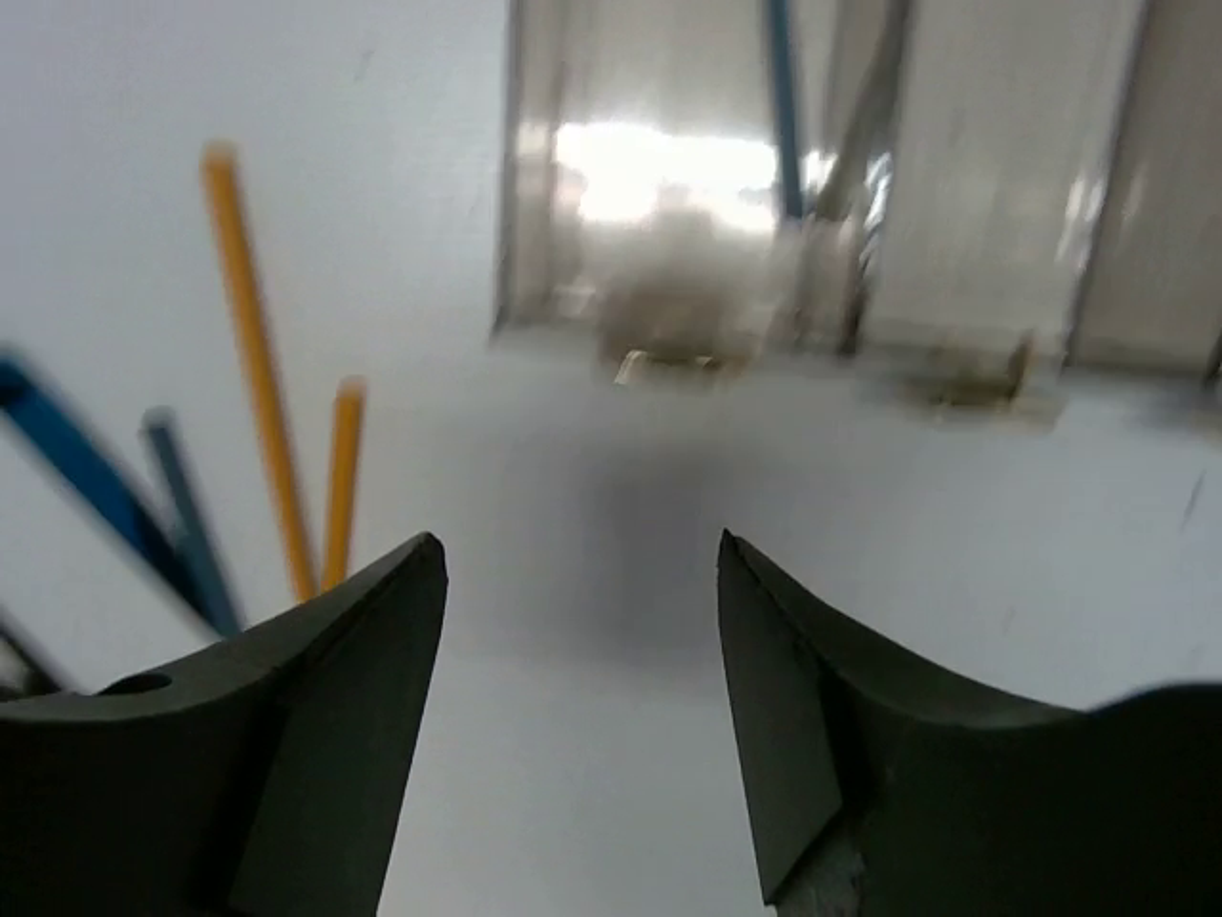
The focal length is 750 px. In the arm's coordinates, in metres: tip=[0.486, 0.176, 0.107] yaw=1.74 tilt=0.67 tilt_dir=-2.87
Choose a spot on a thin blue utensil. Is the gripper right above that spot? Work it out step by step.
Thin blue utensil: at (781, 86)
Spot straight below the gripper: (616, 460)
Error right in the picture ~ 0.046 m
Error up in the picture ~ 0.108 m
Picture right, in the arm's axes = (cos(yaw), sin(yaw)) = (cos(1.74), sin(1.74)) = (-0.168, 0.986)
Picture up, in the arm's axes = (-sin(yaw), cos(yaw)) = (-0.986, -0.168)
Move = error right * picture right + error up * picture up = 0.046 * (-0.168, 0.986) + 0.108 * (-0.986, -0.168) = (-0.114, 0.027) m
Goal = tip + move = (0.486, 0.176) + (-0.114, 0.027) = (0.372, 0.203) m
Length of the move = sqrt((-0.114)**2 + 0.027**2) = 0.117 m
Lined up (within 0.02 m)? 0.117 >= 0.02, so no
